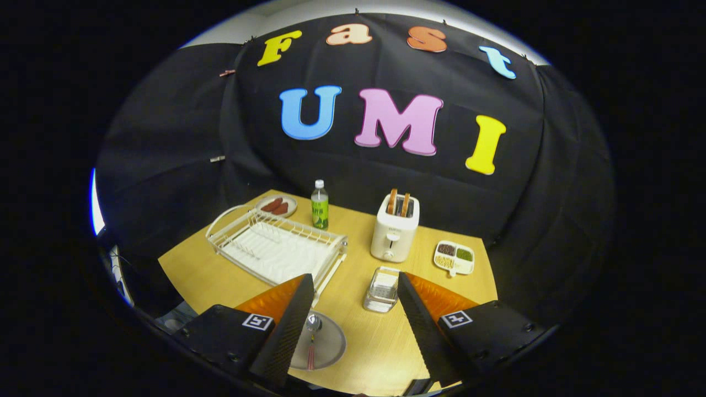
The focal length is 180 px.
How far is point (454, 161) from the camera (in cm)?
66.6
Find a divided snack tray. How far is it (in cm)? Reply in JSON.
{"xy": [454, 257], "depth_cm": 50.6}
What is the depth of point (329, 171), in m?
0.82
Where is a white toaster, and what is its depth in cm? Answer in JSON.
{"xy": [395, 226], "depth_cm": 46.4}
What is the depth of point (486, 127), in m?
0.55
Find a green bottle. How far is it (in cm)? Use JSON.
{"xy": [320, 196], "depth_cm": 59.4}
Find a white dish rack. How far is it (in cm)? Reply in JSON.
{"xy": [280, 248], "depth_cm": 53.3}
